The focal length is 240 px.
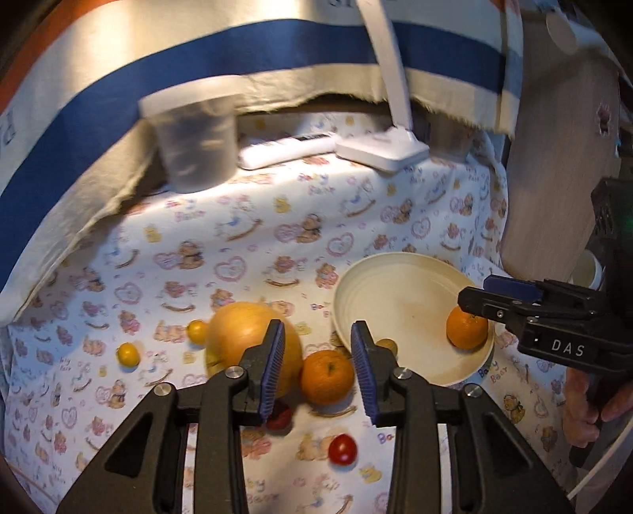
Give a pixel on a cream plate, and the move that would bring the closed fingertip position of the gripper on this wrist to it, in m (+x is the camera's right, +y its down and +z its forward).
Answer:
(395, 273), offset (0.108, -0.022, 0.181)

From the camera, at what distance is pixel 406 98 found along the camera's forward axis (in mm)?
236

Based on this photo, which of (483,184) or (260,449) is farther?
(483,184)

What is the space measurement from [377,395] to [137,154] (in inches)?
10.12

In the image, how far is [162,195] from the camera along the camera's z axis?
8.23 inches

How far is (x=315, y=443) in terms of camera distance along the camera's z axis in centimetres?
16.3

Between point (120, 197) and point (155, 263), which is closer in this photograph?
point (120, 197)

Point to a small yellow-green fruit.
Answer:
(386, 345)

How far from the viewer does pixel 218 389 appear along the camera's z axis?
6.6 centimetres

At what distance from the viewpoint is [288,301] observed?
292 millimetres

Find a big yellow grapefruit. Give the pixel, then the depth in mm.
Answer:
(241, 332), 154 mm

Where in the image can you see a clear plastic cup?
[193, 146]

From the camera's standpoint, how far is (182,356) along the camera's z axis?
0.227 metres

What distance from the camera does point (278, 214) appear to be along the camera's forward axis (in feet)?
0.782

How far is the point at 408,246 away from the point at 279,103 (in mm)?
257

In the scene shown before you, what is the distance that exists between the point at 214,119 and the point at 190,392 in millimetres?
211

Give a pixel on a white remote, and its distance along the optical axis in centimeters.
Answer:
(284, 148), 25.5 centimeters

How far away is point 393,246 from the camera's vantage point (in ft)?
1.080

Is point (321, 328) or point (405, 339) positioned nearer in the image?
point (405, 339)

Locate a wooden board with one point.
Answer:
(554, 158)

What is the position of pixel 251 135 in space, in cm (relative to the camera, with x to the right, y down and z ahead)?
(-8.5, -17.2, 28.5)

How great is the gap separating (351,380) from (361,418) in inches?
1.58

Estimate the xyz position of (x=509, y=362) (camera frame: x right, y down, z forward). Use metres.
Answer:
(0.229, 0.116, 0.200)
